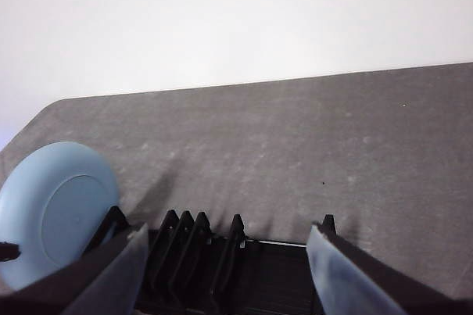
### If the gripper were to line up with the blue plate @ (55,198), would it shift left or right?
left

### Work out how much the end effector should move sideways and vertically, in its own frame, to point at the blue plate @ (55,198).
left 194 millimeters; down 109 millimeters

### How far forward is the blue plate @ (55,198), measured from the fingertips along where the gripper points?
~240 millimeters

